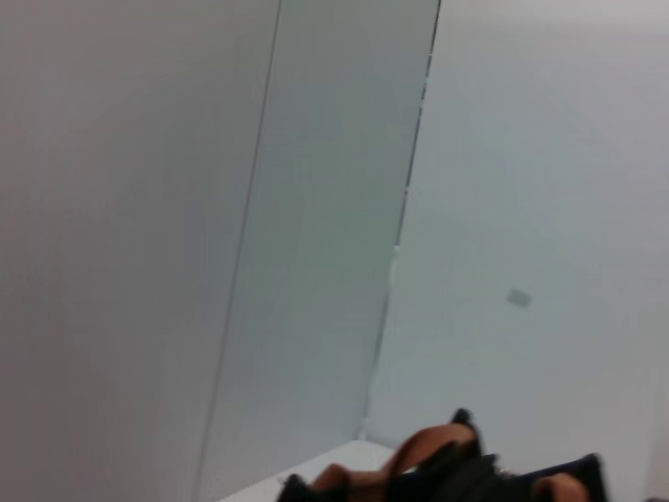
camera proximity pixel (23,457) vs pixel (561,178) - pixel (23,457)
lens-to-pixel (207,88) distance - 569 mm
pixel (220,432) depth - 680 mm
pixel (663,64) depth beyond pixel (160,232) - 328 mm
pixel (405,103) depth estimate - 959 mm
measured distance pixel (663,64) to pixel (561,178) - 198 mm
